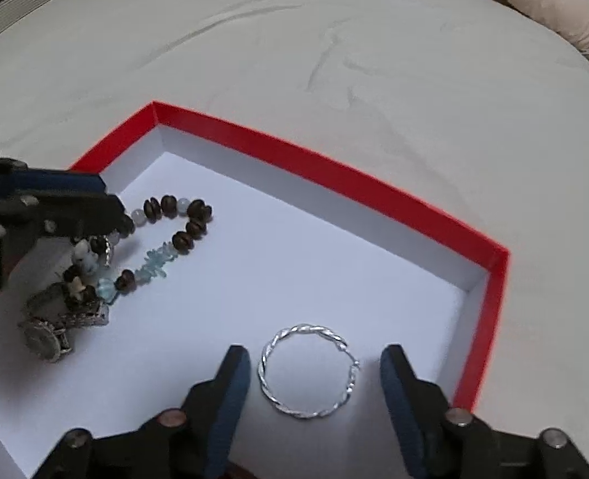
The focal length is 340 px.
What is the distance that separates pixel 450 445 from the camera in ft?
0.210

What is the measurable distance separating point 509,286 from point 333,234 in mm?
102

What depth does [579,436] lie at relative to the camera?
10.6 centimetres

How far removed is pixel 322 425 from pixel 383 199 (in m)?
0.095

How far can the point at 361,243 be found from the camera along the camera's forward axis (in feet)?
0.522

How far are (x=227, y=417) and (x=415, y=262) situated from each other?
10.9cm

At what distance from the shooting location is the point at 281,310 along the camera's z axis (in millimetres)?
141

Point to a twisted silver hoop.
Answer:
(308, 370)

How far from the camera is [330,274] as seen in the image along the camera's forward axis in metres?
0.151

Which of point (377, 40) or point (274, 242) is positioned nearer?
point (274, 242)

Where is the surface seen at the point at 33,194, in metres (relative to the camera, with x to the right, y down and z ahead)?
(-0.097, -0.019, 0.097)

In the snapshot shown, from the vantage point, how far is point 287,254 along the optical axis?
0.514ft

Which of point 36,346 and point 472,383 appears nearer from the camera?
point 472,383

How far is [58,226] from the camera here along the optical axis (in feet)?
0.341

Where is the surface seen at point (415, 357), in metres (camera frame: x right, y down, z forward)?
(0.050, 0.049, 0.128)

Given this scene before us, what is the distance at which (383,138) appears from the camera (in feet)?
0.712

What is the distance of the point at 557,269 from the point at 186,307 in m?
0.214

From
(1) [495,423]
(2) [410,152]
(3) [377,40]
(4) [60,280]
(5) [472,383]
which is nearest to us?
(5) [472,383]
